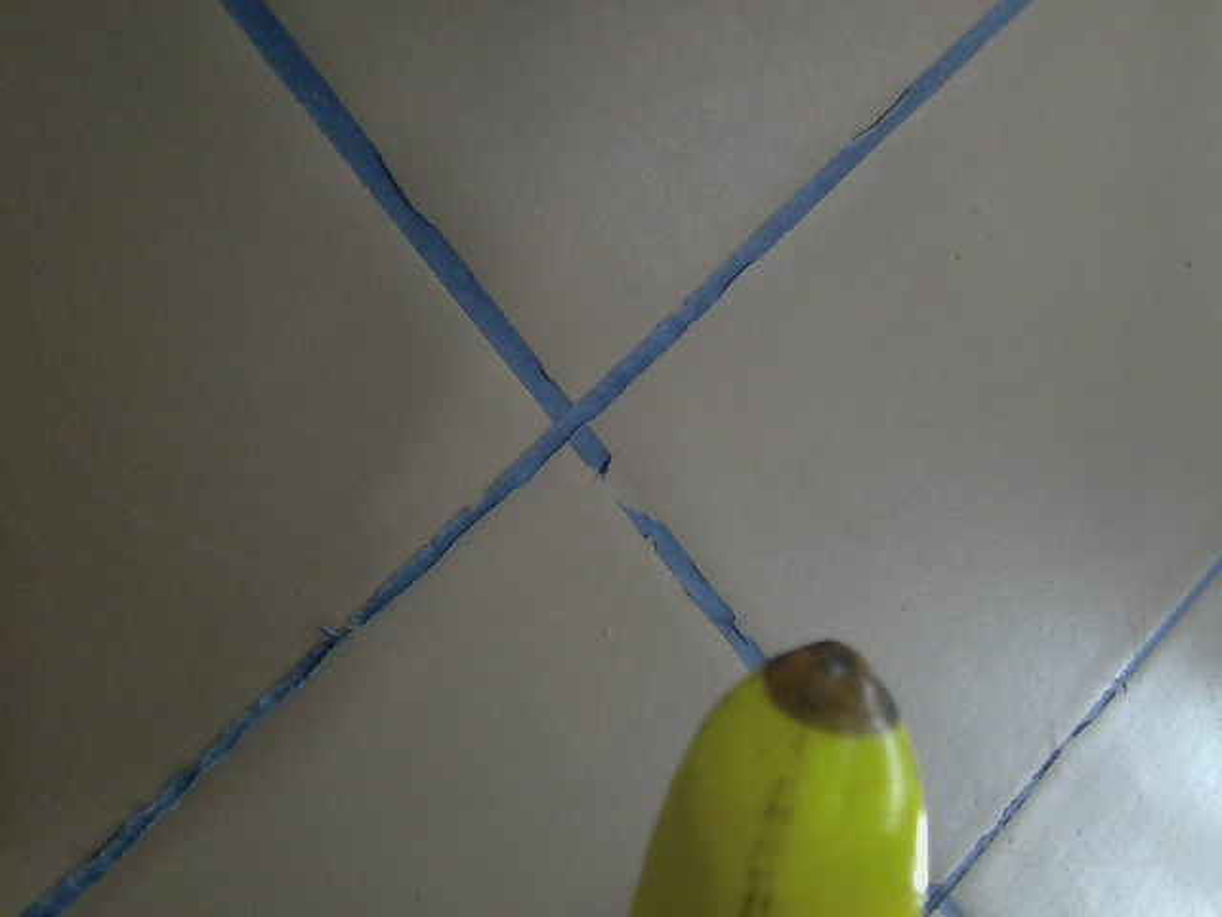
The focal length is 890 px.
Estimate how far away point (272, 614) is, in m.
0.294
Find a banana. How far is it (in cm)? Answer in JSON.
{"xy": [791, 816], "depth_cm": 11.9}
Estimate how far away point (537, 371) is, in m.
0.315
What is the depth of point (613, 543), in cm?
35.0
